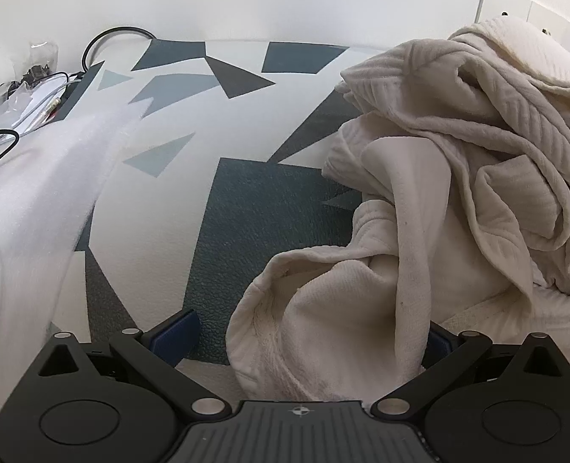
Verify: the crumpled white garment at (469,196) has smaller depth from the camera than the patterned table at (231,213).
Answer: Yep.
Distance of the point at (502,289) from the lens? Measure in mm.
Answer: Looks like 140 millimeters.
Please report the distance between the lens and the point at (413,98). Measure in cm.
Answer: Roughly 16.3 centimeters.
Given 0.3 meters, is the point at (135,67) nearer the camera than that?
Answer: Nope.
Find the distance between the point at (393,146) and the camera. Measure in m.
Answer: Close to 0.138 meters.
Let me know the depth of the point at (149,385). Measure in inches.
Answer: Around 2.7 inches.
